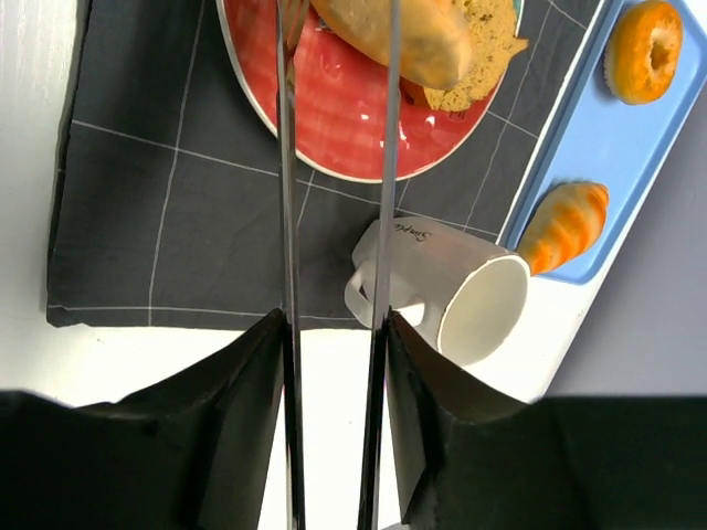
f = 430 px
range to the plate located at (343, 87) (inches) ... 10.4
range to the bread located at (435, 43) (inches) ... 8.8
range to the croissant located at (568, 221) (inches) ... 16.7
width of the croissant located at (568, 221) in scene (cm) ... 6.6
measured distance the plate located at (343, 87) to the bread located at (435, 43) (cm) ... 6.5
